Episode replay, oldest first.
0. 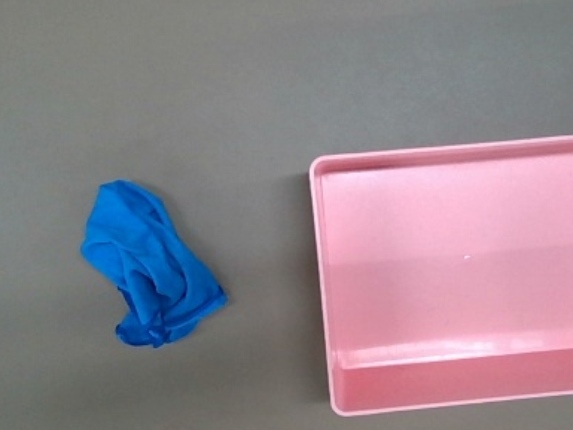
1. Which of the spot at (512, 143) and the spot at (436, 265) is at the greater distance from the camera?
The spot at (436, 265)
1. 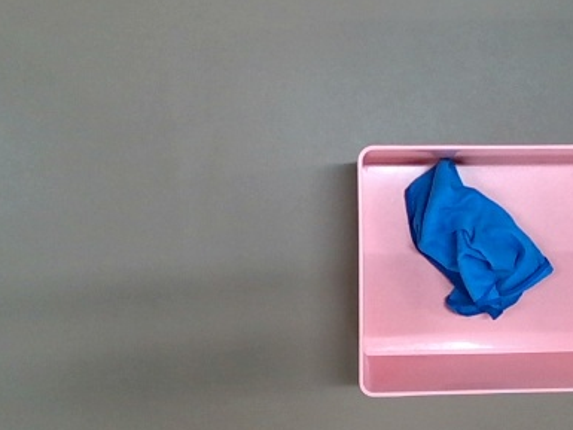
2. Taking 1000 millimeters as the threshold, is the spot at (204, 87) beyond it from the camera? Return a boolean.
False
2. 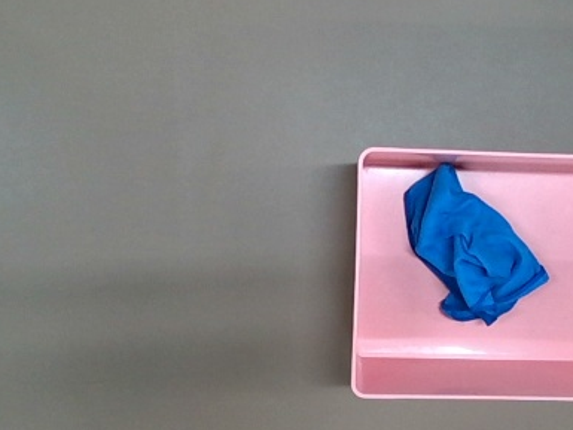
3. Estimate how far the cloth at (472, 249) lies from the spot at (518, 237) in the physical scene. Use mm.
61 millimeters
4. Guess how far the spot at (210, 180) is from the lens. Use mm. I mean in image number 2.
646 millimeters
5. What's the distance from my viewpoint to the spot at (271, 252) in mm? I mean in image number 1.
647 millimeters
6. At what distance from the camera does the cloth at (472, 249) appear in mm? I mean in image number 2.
584 millimeters
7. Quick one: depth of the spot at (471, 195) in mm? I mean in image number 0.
601 millimeters
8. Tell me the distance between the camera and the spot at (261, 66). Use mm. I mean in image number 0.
608 millimeters
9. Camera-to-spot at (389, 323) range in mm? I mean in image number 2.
645 millimeters
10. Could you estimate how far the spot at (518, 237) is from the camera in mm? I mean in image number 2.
603 millimeters
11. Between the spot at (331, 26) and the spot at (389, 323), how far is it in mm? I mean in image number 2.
334 millimeters
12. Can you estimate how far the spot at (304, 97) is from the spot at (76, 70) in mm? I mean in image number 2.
248 millimeters
